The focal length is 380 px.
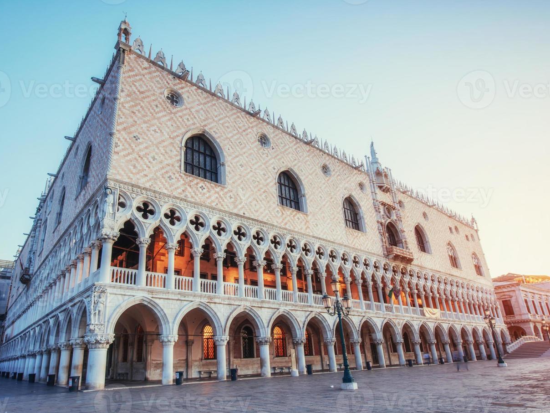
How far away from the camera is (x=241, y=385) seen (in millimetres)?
13115

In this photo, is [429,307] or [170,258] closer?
[170,258]

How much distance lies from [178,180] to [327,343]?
11966 millimetres

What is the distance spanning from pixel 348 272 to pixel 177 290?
1249cm

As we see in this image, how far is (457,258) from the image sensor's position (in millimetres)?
37494

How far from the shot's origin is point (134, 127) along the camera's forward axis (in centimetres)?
1624

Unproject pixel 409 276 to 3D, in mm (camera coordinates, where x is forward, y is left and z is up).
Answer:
(29258, -10321, -5387)

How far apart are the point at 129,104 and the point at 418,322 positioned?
23800 mm

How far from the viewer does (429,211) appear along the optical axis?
3631 cm

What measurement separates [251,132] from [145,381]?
14028mm

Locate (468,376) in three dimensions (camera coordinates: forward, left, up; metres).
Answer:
(13.68, -6.96, -6.10)

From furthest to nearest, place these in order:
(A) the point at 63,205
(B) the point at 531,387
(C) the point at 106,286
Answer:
(A) the point at 63,205 → (C) the point at 106,286 → (B) the point at 531,387

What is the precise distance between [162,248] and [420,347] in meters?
25.5

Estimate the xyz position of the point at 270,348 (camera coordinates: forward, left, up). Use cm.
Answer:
(2148, 26, -814)

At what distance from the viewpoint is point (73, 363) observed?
13.9 m

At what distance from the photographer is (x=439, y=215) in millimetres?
37784

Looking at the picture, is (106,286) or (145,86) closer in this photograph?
(106,286)

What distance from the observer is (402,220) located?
103 feet

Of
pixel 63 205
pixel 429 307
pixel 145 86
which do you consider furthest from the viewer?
pixel 429 307

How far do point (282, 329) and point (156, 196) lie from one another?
38.3 feet

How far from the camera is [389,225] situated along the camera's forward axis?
30749 millimetres

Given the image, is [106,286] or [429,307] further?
[429,307]

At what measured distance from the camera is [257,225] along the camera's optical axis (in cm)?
1953
